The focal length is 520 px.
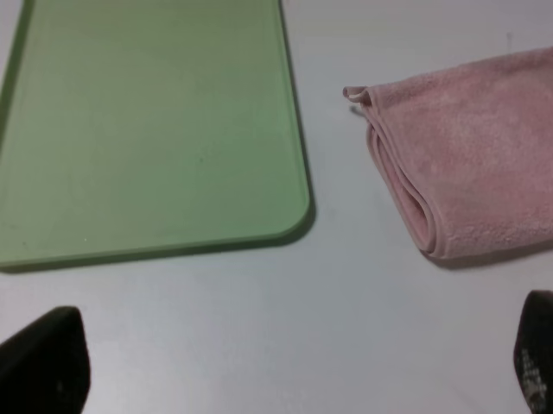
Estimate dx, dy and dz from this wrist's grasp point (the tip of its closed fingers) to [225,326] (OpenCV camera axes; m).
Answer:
(-0.041, 0.051, 0.240)

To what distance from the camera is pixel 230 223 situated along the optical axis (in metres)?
0.407

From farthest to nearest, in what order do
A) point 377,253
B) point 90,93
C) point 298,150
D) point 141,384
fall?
point 90,93 → point 298,150 → point 377,253 → point 141,384

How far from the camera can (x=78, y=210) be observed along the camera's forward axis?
1.370ft

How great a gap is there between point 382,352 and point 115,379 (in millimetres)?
177

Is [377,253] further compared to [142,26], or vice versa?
[142,26]

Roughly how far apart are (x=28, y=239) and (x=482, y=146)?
14.22 inches

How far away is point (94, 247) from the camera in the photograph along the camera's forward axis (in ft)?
1.309

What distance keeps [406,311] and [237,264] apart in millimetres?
126

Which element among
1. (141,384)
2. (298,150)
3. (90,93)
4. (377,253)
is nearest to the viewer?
(141,384)

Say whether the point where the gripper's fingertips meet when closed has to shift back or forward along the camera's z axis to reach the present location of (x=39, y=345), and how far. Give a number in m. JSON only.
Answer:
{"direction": "back", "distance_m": 0.022}

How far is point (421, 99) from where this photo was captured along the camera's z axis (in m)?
0.445

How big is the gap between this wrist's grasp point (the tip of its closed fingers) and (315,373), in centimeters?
23.5

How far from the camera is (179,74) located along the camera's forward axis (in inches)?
19.67

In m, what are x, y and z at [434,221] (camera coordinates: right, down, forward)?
(0.106, 0.008, 0.365)

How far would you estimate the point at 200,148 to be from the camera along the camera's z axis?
44.9cm

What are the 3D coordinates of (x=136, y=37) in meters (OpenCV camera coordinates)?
(-0.144, -0.173, 0.529)

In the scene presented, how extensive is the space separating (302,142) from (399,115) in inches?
3.30

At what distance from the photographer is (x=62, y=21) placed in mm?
544

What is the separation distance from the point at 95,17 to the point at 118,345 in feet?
1.168

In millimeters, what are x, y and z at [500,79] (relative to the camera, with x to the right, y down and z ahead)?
(188, -112, 452)

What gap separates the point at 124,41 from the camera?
0.525 metres

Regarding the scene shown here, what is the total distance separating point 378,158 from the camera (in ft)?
1.407

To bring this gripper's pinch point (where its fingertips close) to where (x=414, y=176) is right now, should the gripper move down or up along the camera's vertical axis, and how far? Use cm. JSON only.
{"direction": "up", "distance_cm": 5.6}

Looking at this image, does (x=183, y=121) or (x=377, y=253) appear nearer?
(x=377, y=253)

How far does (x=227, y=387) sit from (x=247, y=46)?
330mm

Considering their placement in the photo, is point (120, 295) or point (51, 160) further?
point (51, 160)
